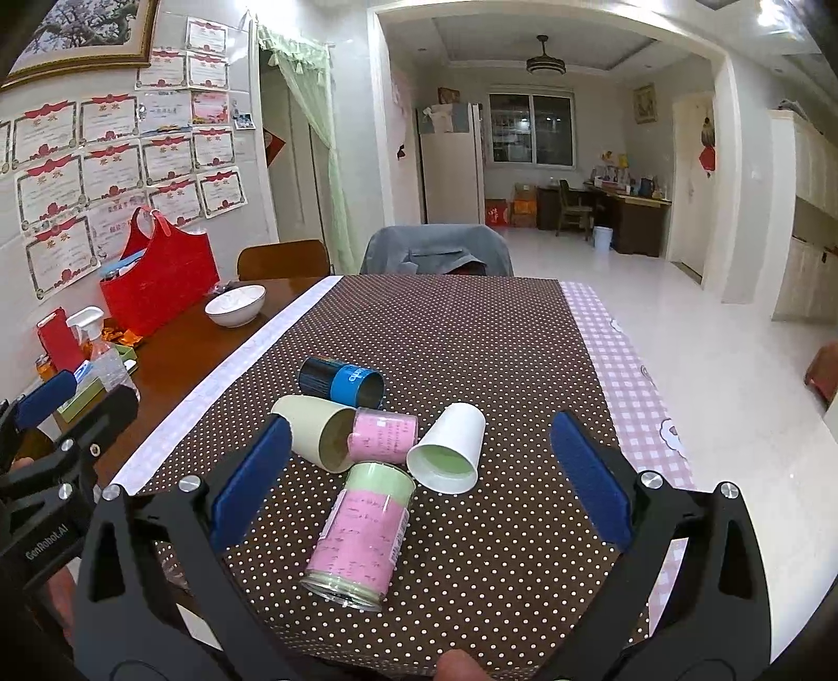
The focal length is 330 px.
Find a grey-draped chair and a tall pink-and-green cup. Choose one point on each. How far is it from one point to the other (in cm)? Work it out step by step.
Grey-draped chair: pixel (438, 252), depth: about 106.8 cm
Tall pink-and-green cup: pixel (362, 529), depth: about 21.5 cm
Gap in the image plane: about 42.3 cm
Depth gap = 106.8 - 21.5 = 85.3 cm
Total distance = sqrt(gap in the image plane^2 + depth gap^2) = sqrt(42.3^2 + 85.3^2) = 95.2 cm
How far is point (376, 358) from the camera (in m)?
0.542
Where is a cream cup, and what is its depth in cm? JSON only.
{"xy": [315, 432], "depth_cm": 30.6}
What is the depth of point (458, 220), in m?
3.803
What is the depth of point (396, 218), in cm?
257.4
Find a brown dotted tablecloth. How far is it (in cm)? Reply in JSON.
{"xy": [461, 336], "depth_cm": 58.4}
